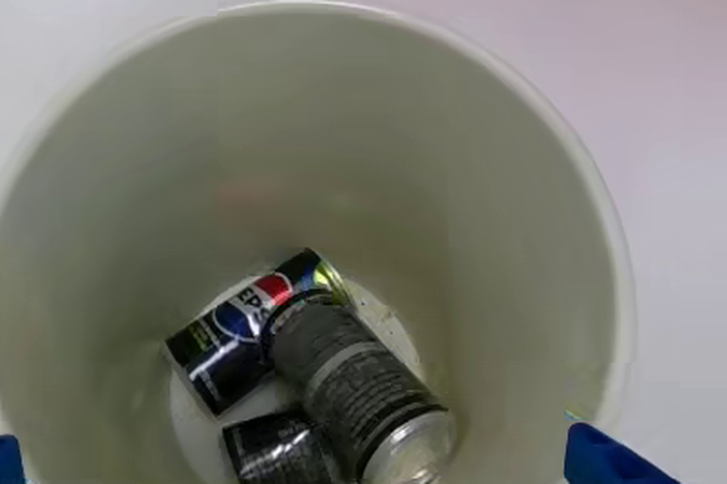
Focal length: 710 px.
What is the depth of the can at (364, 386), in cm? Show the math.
Actual size ≈ 4.9 cm
Edges: (322, 426), (396, 356)
Size in pixels = √((396 - 322)² + (426 - 356)²) = 102 px
Distance from the camera = focal length · actual size / size in pixels = 710 · 4.9 / 102 = 34.1 cm
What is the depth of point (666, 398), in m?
0.433
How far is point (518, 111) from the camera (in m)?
0.250
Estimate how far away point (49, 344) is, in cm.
26.9
